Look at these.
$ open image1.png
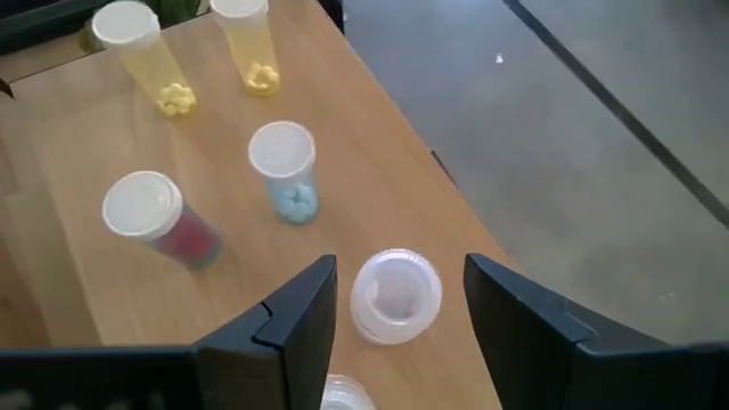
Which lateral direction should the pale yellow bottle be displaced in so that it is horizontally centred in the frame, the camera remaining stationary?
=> right
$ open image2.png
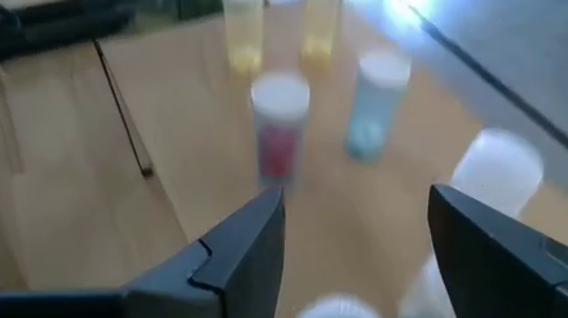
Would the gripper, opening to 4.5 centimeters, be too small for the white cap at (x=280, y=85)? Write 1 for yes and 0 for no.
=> 0
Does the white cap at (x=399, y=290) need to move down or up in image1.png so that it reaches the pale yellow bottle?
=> up
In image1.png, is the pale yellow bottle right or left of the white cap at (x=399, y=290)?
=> left
